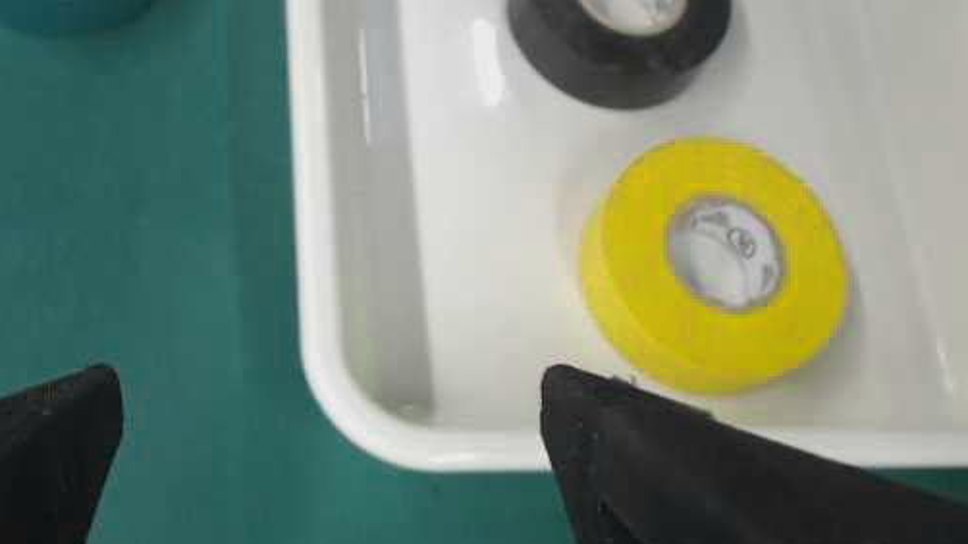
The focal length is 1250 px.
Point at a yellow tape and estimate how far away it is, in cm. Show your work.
Pixel: (695, 197)
Endpoints: (622, 178), (806, 362)
Size in the image = √((806 - 622)² + (362 - 178)²) = 260 px
True size ≈ 7.1 cm
Depth = focal length · true size / size in the image = 1250 · 7.1 / 260 = 34.1 cm
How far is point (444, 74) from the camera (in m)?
0.377
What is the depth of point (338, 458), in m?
0.328
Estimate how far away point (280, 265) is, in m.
0.345
